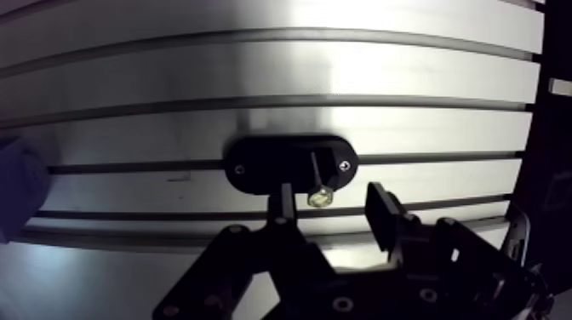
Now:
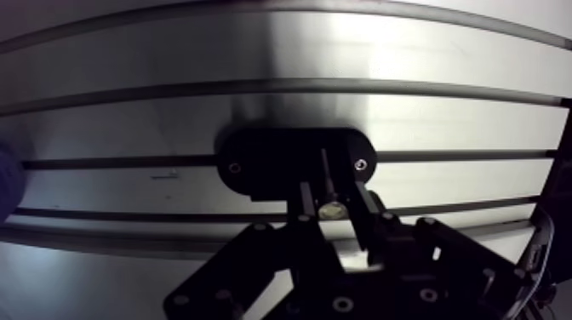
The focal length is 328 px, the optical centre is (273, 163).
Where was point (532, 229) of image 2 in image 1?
[507, 224]
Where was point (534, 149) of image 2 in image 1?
[503, 150]
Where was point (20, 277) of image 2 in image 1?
[35, 277]
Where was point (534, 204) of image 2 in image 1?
[507, 202]
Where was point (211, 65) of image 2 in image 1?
[220, 85]
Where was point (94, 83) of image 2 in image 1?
[119, 98]
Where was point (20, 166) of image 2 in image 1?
[45, 170]
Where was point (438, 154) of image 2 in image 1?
[413, 157]
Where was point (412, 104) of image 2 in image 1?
[386, 114]
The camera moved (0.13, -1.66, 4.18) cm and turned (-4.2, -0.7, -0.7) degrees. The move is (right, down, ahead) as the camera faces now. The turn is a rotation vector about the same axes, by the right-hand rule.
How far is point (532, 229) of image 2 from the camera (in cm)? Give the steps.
Match in image 1: (507, 224)
Lens distortion: too large to triangulate
Depth by eye ~ 24.5 cm
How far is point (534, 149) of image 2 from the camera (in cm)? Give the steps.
Match in image 1: (503, 150)
Lens distortion: too large to triangulate
Depth by eye ~ 21.5 cm
